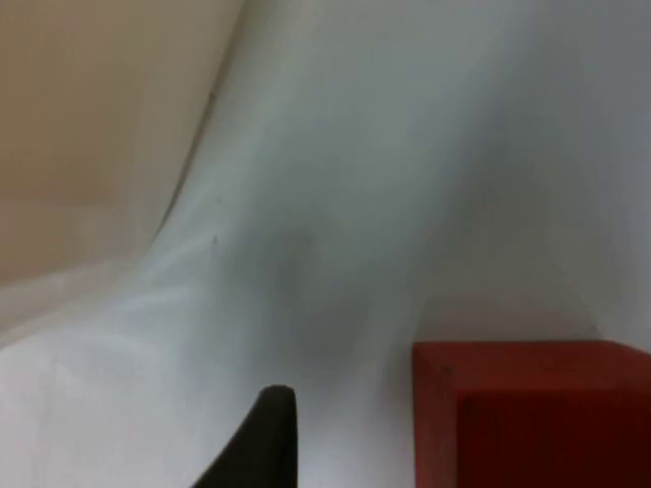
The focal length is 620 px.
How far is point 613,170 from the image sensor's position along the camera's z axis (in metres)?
0.146

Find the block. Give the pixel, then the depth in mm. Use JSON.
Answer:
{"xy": [529, 412], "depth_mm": 99}

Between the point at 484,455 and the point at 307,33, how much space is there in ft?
0.332

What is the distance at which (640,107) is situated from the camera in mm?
147

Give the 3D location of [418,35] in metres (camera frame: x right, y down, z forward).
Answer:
(0.022, -0.053, 0.146)

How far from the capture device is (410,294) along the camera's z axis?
0.146 m

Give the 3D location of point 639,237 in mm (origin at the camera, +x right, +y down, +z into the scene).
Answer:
(74, -6, 146)

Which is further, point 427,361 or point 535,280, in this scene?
point 535,280

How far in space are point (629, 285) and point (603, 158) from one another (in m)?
0.030

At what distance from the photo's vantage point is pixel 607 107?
0.147 meters

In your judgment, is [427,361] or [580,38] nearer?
[427,361]

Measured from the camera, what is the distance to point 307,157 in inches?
5.75

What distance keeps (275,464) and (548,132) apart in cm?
10.3

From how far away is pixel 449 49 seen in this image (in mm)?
146

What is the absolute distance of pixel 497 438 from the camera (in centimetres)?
9.9

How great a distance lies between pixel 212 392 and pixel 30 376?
0.042 metres

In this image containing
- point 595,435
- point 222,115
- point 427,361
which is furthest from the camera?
point 222,115

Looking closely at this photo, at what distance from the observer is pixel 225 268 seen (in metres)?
0.146
